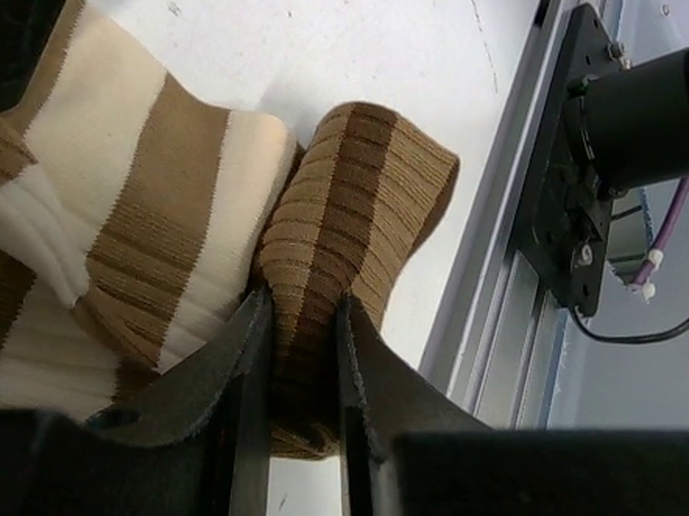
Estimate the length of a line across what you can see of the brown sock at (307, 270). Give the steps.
Actual size: about 3.3 cm
Edges: (260, 249), (384, 305)
Apparent size = sqrt((384 - 260)^2 + (305 - 249)^2) = 136 px
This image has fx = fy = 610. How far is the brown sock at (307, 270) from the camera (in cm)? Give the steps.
Distance = focal length * actual size / apparent size = 610 * 3.3 / 136 = 14.8 cm
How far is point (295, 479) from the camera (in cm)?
16.8
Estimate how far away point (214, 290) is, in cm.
14.0
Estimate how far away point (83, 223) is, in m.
0.129
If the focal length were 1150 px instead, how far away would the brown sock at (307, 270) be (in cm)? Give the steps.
Distance = focal length * actual size / apparent size = 1150 * 3.3 / 136 = 27.9 cm
